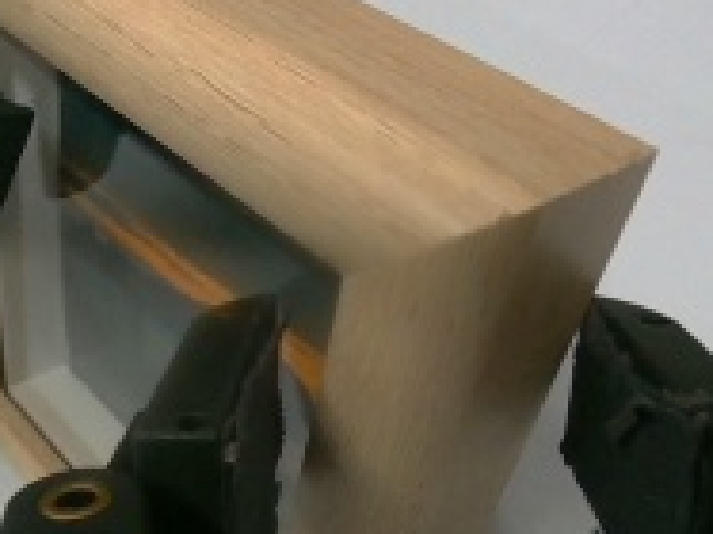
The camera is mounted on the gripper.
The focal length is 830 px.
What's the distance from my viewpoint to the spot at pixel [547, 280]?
I'd estimate 75 mm.
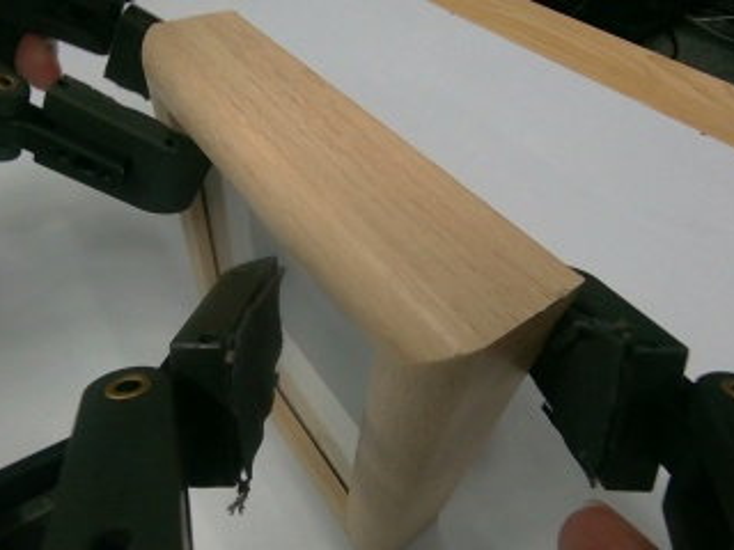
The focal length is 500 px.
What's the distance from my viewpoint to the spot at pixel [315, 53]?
I'd estimate 354 mm.
